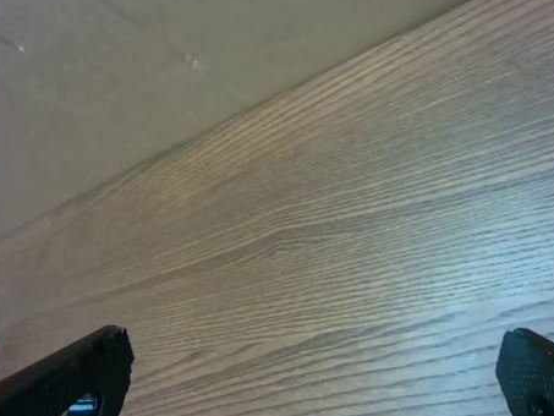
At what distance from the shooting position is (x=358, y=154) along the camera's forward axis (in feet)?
1.19

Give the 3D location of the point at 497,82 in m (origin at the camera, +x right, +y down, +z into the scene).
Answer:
(0.177, -0.101, 0.300)

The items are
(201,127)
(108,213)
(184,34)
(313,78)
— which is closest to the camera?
(184,34)

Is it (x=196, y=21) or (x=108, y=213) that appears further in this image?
(x=108, y=213)

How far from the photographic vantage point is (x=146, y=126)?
19.35 inches

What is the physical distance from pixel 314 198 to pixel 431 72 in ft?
0.51

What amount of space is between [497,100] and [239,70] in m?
0.25

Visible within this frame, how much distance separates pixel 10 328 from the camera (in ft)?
2.28

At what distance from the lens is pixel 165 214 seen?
0.52 m

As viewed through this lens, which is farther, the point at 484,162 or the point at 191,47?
the point at 191,47

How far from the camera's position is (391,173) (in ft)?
1.11

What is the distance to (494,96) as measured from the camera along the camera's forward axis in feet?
0.98

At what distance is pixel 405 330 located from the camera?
11.93 inches

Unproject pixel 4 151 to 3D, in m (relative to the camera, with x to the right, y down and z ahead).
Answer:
(-0.335, -0.071, 0.519)

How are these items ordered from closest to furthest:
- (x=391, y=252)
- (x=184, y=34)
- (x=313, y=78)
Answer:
(x=391, y=252) → (x=184, y=34) → (x=313, y=78)

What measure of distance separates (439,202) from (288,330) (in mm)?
179

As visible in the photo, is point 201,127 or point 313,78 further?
point 201,127

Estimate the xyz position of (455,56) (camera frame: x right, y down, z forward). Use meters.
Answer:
(0.154, -0.131, 0.327)

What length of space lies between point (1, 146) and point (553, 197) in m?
0.58

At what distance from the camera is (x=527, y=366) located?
3.12 inches

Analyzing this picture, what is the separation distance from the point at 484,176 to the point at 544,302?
0.325 ft

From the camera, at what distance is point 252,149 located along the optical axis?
449mm

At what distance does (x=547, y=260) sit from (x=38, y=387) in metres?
0.29
